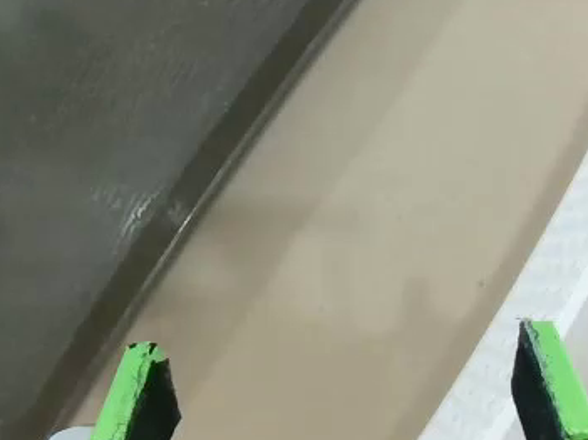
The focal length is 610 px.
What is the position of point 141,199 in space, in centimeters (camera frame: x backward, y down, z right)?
(-24.4, -0.8, -6.3)

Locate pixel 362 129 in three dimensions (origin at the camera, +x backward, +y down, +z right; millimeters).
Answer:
(-255, -38, 29)

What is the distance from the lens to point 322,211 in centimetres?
25.1

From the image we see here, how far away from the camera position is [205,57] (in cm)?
24.9

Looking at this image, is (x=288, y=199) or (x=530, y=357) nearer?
(x=530, y=357)

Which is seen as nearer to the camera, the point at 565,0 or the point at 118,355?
the point at 118,355

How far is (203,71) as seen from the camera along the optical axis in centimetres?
24.8

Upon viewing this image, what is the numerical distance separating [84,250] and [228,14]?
117 mm

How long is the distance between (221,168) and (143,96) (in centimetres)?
4.5

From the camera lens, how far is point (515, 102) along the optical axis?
0.261m

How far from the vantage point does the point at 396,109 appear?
0.257 meters

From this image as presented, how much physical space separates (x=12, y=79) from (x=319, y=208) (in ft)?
0.477

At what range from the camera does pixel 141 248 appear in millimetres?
243

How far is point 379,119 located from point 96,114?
0.120 meters

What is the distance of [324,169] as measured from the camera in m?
0.253

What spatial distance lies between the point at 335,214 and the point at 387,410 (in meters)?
0.087

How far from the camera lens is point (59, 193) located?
241mm

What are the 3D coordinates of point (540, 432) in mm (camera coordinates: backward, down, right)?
(-108, 42, 48)

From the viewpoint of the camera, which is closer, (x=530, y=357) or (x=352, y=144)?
(x=530, y=357)

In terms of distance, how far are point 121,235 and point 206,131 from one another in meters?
0.055

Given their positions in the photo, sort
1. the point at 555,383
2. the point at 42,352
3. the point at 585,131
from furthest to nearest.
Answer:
the point at 585,131, the point at 42,352, the point at 555,383

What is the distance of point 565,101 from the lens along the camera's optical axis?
0.863 feet

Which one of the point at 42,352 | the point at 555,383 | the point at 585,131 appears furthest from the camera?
the point at 585,131
